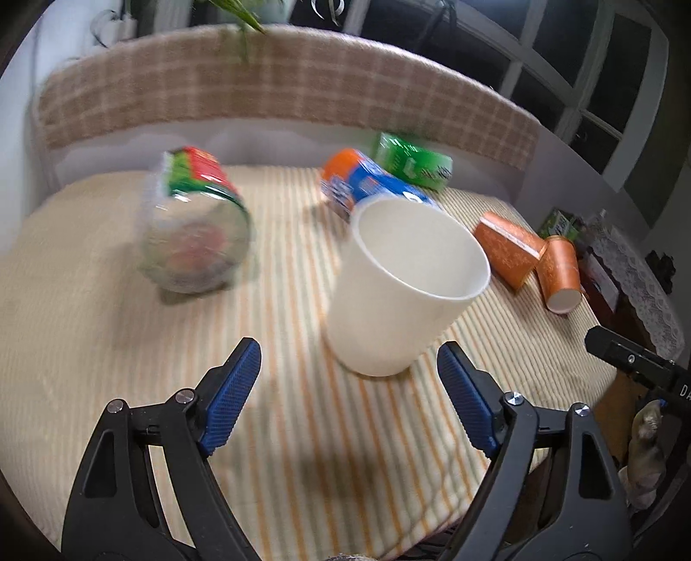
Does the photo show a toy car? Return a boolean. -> False
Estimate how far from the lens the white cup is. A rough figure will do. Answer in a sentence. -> The camera is 10 cm from the white cup.
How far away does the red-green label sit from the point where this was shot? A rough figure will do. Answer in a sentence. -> That's 14 cm.
